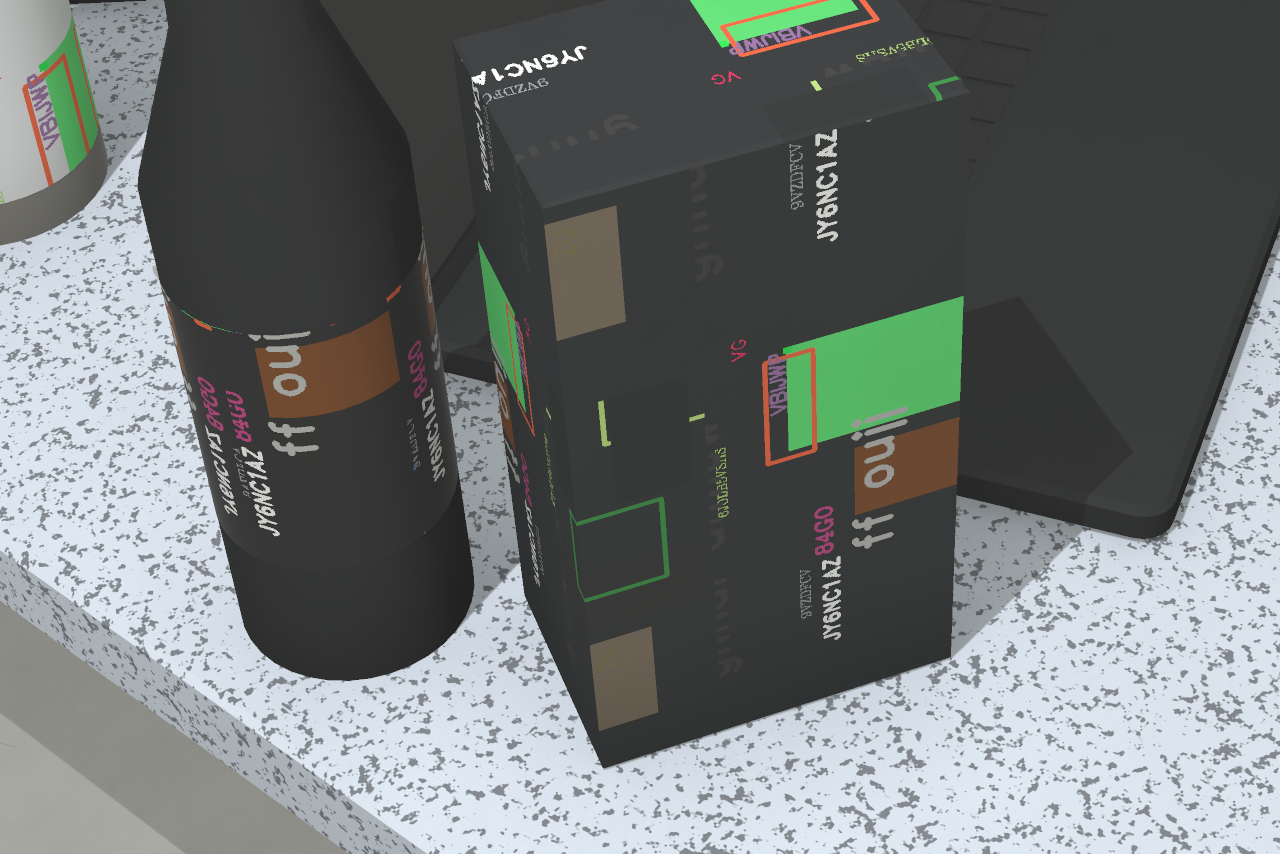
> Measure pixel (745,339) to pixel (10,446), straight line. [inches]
About 10.2 inches
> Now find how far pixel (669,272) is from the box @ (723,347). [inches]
About 1.0 inches
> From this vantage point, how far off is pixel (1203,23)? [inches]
About 31.8 inches
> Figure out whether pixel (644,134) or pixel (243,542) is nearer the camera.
Pixel (644,134)
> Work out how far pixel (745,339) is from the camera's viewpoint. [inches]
About 21.6 inches
